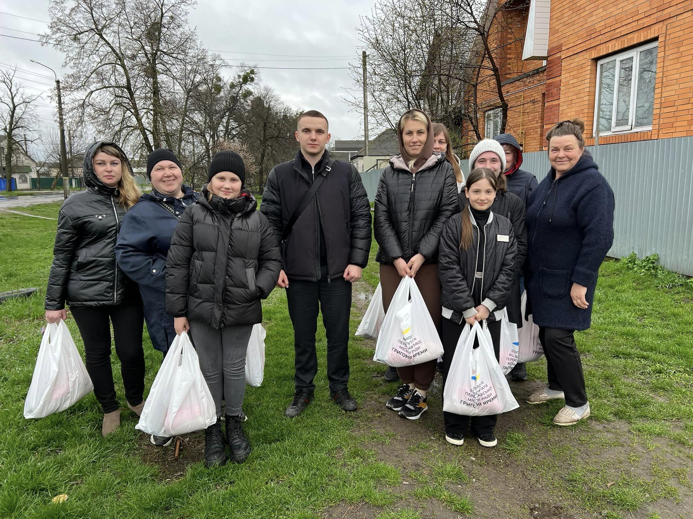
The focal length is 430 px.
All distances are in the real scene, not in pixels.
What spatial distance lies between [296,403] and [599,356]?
3.02 meters

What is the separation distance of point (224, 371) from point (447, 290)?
5.25 ft

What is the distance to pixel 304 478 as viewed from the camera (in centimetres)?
260

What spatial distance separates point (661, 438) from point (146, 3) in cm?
2250

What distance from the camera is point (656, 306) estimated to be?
17.8 ft

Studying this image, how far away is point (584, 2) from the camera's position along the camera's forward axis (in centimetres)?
883

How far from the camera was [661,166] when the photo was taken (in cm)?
664

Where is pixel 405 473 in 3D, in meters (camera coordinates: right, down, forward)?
(0.36, 1.33, 2.68)

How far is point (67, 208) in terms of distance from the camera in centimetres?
288

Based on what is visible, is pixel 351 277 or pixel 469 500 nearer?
pixel 469 500

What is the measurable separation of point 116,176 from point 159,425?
5.60ft

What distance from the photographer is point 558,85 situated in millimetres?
9820

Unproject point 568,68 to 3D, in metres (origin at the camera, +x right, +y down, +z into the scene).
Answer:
(4.80, -4.15, 9.37)

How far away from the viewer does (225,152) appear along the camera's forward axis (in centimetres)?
280

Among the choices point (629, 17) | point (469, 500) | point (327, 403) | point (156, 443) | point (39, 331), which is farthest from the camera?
point (629, 17)

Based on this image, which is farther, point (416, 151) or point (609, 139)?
point (609, 139)

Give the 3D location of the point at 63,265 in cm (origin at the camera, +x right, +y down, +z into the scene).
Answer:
(-190, 4, 290)

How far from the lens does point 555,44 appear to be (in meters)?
9.77

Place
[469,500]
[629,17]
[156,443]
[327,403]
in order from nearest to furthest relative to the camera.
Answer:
[469,500] → [156,443] → [327,403] → [629,17]

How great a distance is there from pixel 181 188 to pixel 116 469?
192 centimetres

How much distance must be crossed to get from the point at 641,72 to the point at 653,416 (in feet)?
24.0

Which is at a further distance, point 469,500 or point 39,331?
point 39,331

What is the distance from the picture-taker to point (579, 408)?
10.4 ft
